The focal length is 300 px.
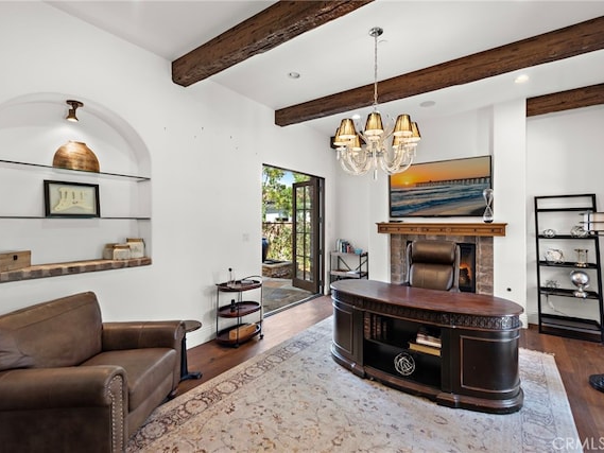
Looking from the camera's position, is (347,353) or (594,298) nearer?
(347,353)

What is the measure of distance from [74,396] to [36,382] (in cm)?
22

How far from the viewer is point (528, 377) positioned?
2.70m

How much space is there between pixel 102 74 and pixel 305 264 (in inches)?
175

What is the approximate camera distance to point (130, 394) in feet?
6.17

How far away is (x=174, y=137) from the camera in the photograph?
11.0 feet

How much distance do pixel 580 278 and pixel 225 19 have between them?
197 inches

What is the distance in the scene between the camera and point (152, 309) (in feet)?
10.5

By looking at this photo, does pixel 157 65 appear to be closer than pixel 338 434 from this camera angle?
No

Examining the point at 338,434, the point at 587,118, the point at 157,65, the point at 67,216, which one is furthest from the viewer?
the point at 587,118

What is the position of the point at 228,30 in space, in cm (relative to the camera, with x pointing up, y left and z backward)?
(173, 64, -270)

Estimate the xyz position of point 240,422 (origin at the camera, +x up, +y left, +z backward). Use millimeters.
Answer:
(-1399, 434, -2182)

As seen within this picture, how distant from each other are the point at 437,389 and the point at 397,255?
295 cm

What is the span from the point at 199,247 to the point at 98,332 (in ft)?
4.56

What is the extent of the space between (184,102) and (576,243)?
5.34 m

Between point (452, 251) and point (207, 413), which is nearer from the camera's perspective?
point (207, 413)

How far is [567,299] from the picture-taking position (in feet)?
13.2

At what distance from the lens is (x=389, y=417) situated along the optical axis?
219cm

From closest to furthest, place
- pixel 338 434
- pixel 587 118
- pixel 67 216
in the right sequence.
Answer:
pixel 338 434, pixel 67 216, pixel 587 118

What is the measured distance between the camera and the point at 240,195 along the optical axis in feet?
13.5

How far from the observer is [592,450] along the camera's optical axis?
72.0 inches

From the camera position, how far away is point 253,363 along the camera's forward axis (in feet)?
10.1

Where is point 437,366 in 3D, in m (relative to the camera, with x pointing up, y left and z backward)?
(-1.25, -1.22, -2.65)
